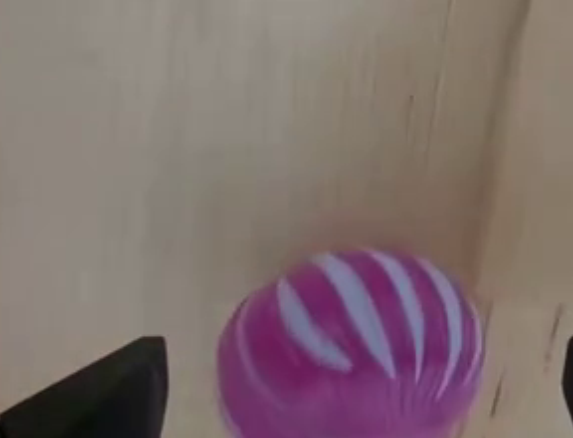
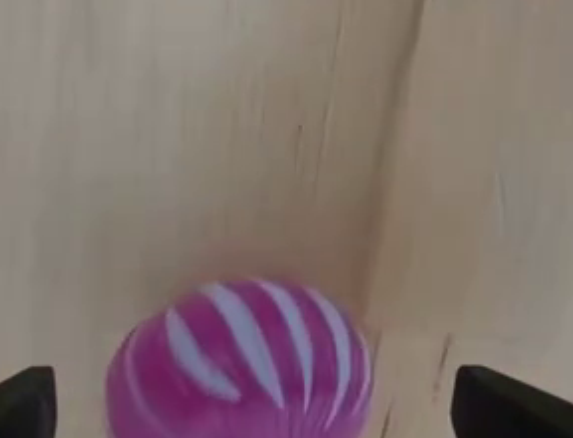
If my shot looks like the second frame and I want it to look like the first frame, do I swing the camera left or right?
left
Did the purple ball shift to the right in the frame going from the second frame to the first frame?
yes
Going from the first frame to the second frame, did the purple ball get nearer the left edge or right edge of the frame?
left edge
